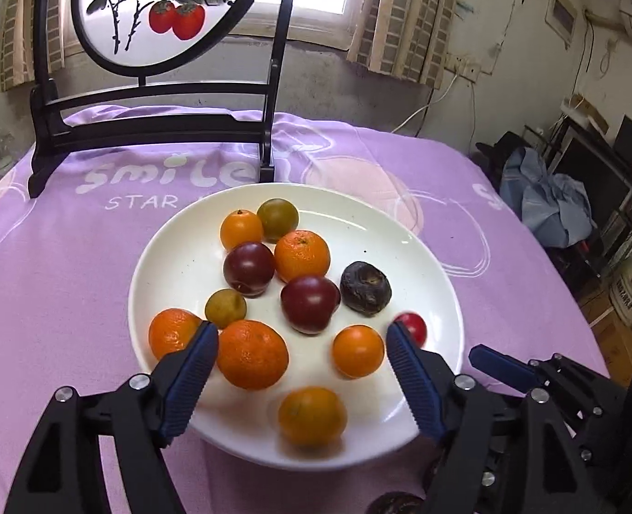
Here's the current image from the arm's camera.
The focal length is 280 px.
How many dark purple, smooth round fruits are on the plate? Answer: Two
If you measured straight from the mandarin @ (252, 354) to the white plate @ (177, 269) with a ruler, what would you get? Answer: around 10.5 cm
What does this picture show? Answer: A robot gripper reaches over a white plate of assorted small fruits on a cloth-covered surface.
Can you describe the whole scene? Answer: A round white plate holding orange, purple, greenish and red fruits sits on a purple cloth printed with white lettering, with black gripper fingers with blue pads in the foreground. Behind the plate stands a black frame with a picture of red fruit, and beyond it are a wall and patterned curtains by a window. On the right, there is some blue-grey fabric among dark clutter.
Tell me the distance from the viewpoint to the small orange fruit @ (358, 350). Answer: around 16.8 cm
